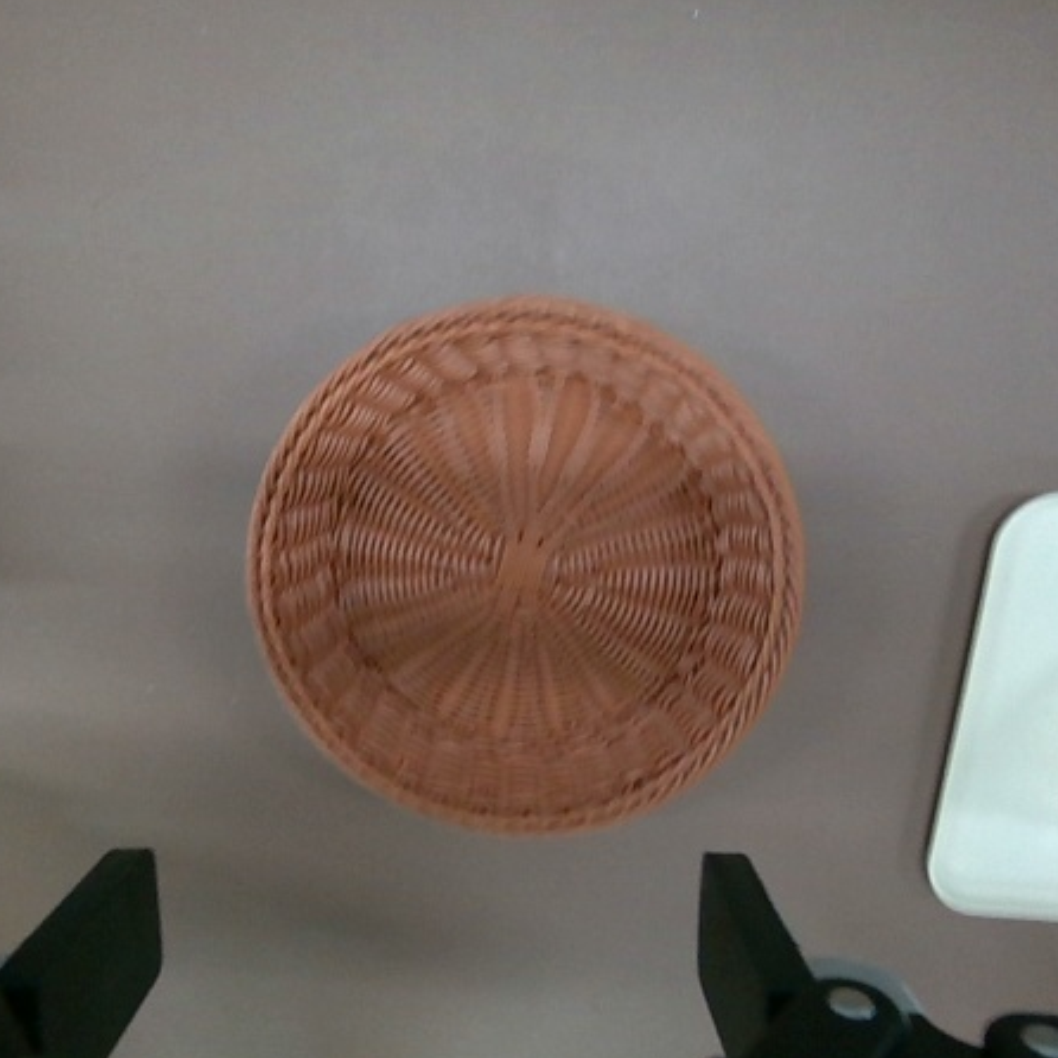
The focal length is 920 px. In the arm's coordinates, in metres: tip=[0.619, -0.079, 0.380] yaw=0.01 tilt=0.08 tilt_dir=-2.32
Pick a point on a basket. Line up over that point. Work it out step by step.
Basket: pixel (523, 561)
Where the gripper would land: (513, 521)
Gap right in the image ≈ 0.006 m
Gap up in the image ≈ -0.022 m
Image right, in the arm's axes = (cos(yaw), sin(yaw)) = (cos(0.01), sin(0.01)) = (1.000, 0.010)
Image up, in the arm's axes = (-sin(yaw), cos(yaw)) = (-0.010, 1.000)
Move = gap right × image right + gap up × image up = 0.006 × (1.000, 0.010) + (-0.022) × (-0.010, 1.000) = (0.006, -0.022) m
Target = tip + move = (0.619, -0.079) + (0.006, -0.022) = (0.625, -0.101) m
Distance to move = √(0.006² + (-0.022)²) = 0.023 m
Lined up before the move (within 0.02 m)? 0.023 ≥ 0.02, so no
